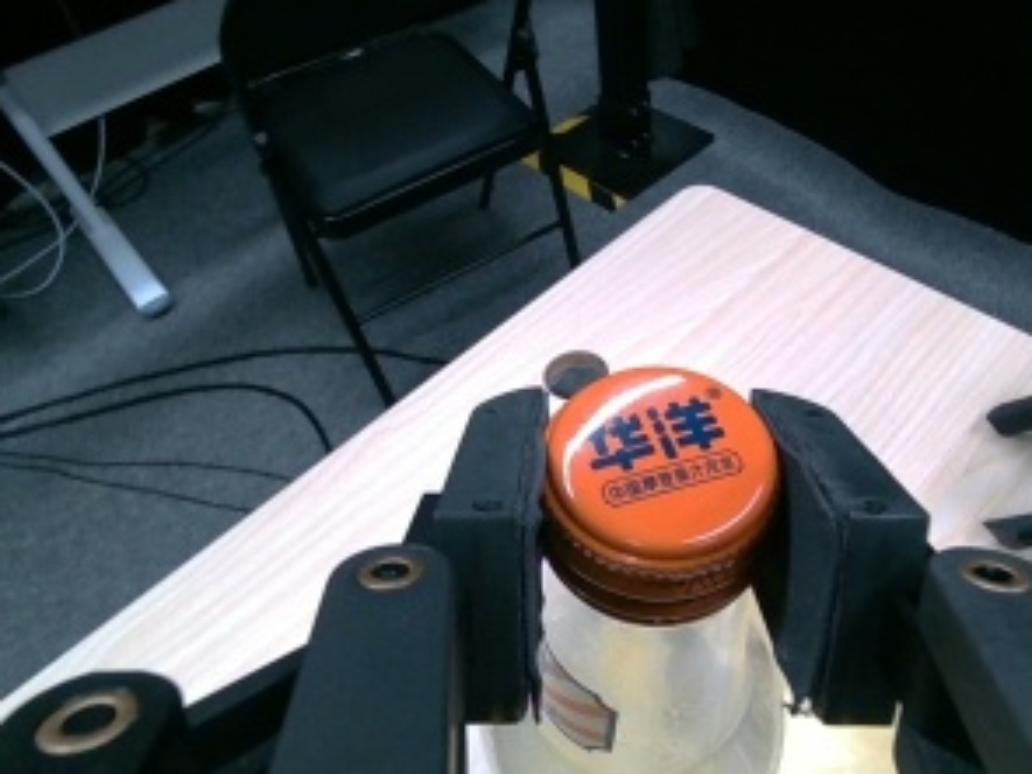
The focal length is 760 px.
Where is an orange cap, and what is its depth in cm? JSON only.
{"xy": [662, 471], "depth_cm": 9.0}
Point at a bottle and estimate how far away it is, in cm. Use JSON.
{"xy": [641, 751], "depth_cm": 11.0}
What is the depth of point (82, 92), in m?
1.62
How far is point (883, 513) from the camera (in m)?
0.07
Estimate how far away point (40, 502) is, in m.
1.34
